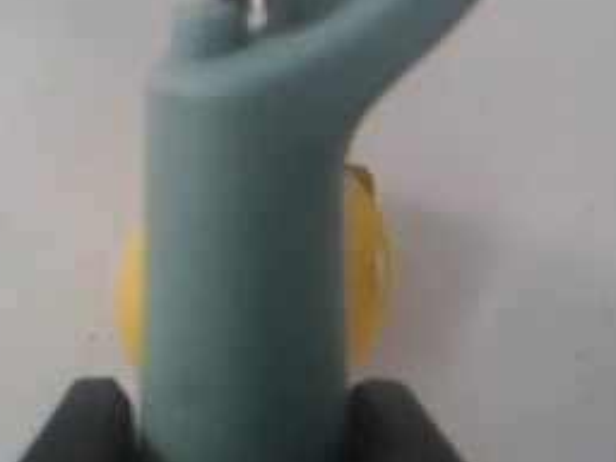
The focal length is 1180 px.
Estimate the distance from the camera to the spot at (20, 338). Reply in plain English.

The spot at (20, 338) lies at roughly 28.8 cm from the camera.

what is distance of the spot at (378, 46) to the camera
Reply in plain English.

The scene depth at the spot at (378, 46) is 10.9 cm.

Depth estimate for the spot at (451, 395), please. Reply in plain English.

The distance from the camera to the spot at (451, 395) is 28.8 cm.

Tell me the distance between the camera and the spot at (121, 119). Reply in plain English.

The depth of the spot at (121, 119) is 28.4 cm.

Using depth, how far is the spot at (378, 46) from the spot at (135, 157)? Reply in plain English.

The distance from the spot at (378, 46) to the spot at (135, 157) is 18.2 cm.

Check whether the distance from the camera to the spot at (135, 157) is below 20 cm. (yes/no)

no

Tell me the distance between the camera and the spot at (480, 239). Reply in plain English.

The distance from the camera to the spot at (480, 239) is 28.6 cm.

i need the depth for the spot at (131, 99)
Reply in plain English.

Measured from the camera, the spot at (131, 99) is 28.4 cm away.

